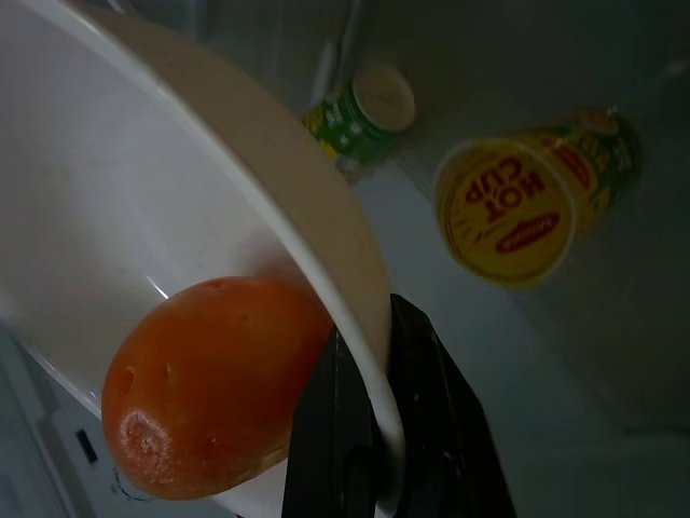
the fruit @ (210, 387) depth estimate - 0.098 m
the surface at (307, 401) depth value - 0.069 m
the surface at (317, 397) depth (from camera) - 0.069 m
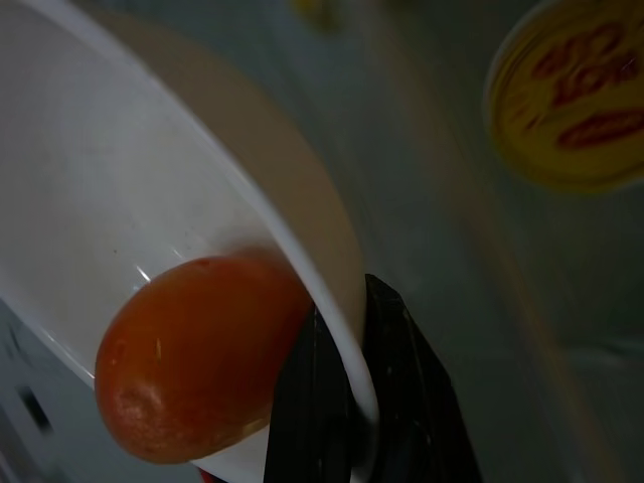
the white bowl @ (151, 202) depth estimate - 0.151 m
the surface at (161, 327) depth value - 0.095 m
the surface at (73, 113) depth (from camera) - 0.127 m
